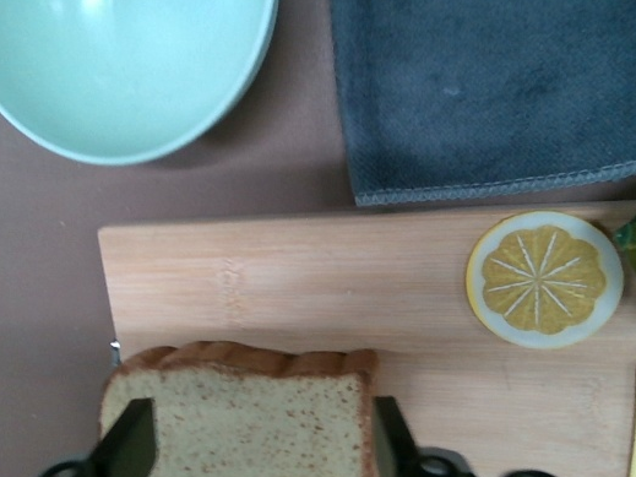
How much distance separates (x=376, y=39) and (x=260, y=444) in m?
0.19

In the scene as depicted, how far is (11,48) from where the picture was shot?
0.635 feet

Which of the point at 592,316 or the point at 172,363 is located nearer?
the point at 592,316

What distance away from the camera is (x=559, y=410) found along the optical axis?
210 millimetres

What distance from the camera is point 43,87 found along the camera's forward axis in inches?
7.78

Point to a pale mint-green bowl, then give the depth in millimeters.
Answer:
[103,42], 209 millimeters

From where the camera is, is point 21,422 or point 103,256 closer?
point 103,256

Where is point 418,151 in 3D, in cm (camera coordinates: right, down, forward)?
(4.3, -3.7, 20.4)

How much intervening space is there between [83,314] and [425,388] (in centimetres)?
18.7

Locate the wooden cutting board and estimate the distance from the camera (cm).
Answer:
[305, 281], 21.9 cm

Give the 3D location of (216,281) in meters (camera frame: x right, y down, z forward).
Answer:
(-0.049, 0.021, 0.228)

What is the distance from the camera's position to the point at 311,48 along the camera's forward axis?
20.5 centimetres

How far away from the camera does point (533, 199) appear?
0.669ft

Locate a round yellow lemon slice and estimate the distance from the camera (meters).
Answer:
(544, 278), 0.196 meters

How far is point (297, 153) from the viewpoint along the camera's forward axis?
21.7 cm

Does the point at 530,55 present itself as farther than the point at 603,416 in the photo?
No

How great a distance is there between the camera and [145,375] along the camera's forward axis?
227mm

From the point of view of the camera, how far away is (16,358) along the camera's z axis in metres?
0.28

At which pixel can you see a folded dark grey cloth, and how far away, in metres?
(503, 65), 0.190 metres

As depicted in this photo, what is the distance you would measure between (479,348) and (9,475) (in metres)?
0.31

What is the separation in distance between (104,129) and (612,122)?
0.20 m
